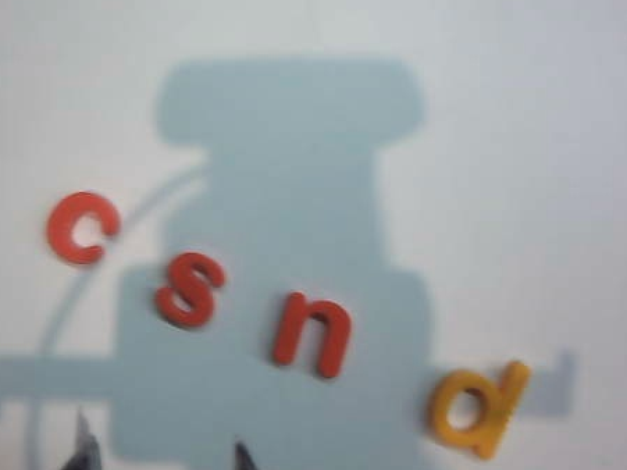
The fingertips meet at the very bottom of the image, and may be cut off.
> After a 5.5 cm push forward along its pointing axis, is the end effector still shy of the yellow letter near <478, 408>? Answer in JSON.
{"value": true}
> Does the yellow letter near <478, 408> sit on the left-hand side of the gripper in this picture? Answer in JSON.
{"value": false}
